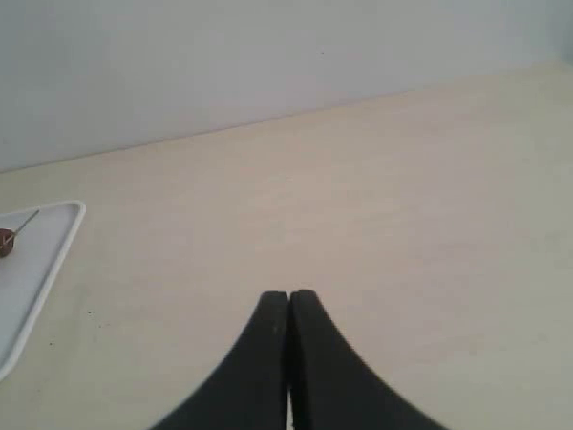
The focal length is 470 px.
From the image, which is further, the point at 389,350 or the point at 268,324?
the point at 389,350

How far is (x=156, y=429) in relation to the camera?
65 mm

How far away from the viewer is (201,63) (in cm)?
58.8

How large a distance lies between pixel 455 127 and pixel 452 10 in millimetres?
162

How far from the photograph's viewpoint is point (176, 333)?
36.3cm

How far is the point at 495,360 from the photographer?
11.86 inches

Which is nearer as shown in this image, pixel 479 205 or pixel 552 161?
pixel 479 205

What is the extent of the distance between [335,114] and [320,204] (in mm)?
207

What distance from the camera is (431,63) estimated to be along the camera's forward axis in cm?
62.7

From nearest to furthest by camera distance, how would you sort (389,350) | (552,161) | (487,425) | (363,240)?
(487,425)
(389,350)
(363,240)
(552,161)

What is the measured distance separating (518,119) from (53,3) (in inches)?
21.26

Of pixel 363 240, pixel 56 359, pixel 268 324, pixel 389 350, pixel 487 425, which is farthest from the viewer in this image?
pixel 363 240

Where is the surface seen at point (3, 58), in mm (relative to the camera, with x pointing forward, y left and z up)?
(553, 335, 185)

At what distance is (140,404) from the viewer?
0.320 meters

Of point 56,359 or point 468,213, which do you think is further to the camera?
point 468,213

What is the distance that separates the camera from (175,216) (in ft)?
1.619

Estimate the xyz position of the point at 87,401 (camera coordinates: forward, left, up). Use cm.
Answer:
(32.9, 13.6, -12.7)

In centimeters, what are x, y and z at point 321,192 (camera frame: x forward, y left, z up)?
(48.3, -3.6, 2.3)

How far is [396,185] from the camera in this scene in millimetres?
471

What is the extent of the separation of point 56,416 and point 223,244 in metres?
0.186

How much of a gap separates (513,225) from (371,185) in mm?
137

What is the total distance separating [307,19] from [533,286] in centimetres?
39.9

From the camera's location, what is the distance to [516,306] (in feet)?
1.086
